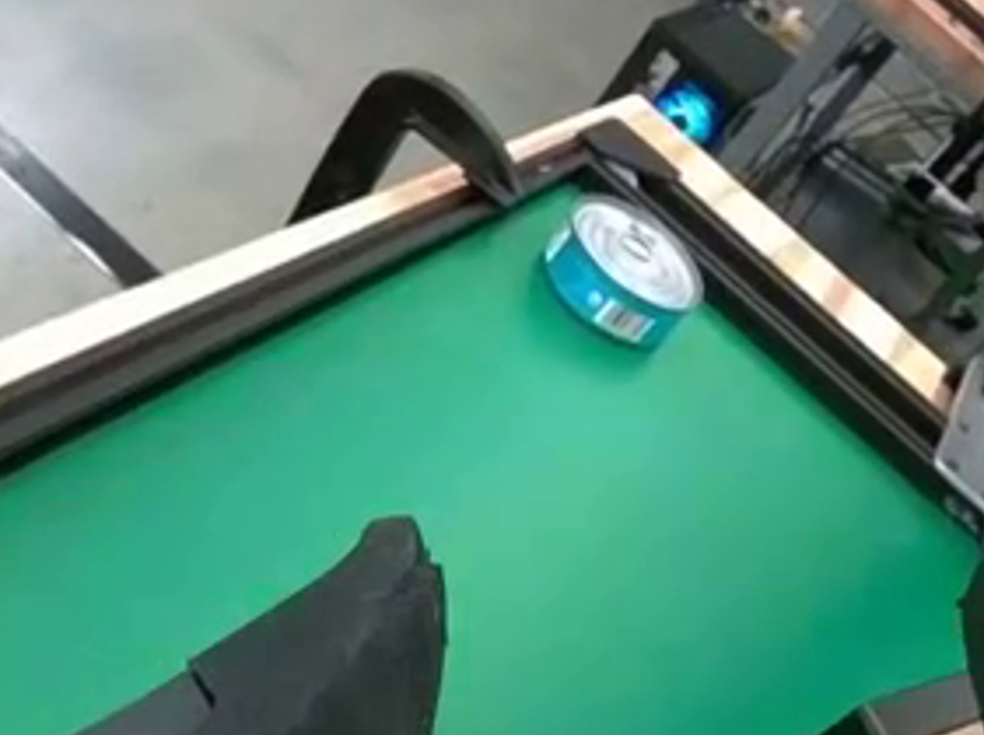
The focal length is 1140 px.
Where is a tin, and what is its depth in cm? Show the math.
Location: (614, 271)
Edge pixels: (565, 224), (676, 320)
Size in pixels = √((676 − 565)² + (320 − 224)²) = 147 px
Physical size ≈ 7.8 cm
Distance from the camera = focal length × physical size / size in pixels = 1140 × 7.8 / 147 = 60.5 cm
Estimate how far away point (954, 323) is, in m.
3.063
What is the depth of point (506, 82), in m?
2.705
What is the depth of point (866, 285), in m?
2.849
